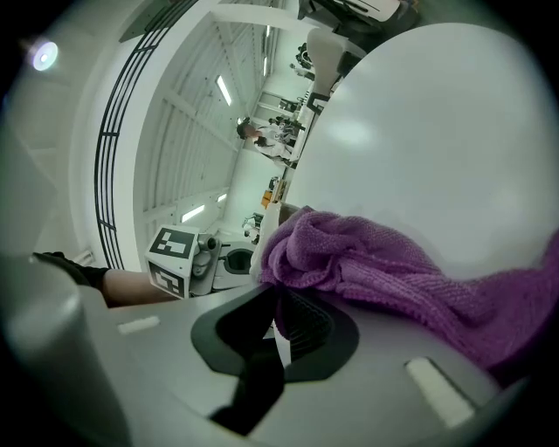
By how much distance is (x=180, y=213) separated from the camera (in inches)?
118.79

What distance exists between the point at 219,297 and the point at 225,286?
94 millimetres

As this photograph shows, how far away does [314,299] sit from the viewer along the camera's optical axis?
0.260 feet

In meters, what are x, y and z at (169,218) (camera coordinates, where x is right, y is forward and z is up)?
(-2.583, 2.574, 0.015)

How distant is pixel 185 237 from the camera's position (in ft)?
0.535

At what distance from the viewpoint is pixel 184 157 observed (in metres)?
2.477

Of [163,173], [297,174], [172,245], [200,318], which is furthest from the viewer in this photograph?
[163,173]

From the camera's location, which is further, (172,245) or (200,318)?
(172,245)

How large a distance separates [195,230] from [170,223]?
3545 mm

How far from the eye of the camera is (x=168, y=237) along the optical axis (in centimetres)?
14.8

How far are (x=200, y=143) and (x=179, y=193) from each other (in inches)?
55.70

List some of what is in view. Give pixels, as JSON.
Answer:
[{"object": "cloth", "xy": [384, 261]}]

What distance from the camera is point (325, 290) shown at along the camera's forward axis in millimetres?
88

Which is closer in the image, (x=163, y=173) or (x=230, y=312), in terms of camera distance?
(x=230, y=312)

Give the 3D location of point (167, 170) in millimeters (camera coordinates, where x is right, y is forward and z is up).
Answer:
(-2192, 2044, 954)

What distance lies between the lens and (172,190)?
7.990 ft

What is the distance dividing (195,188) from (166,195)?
1361 mm

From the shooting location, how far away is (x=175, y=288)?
0.431 ft
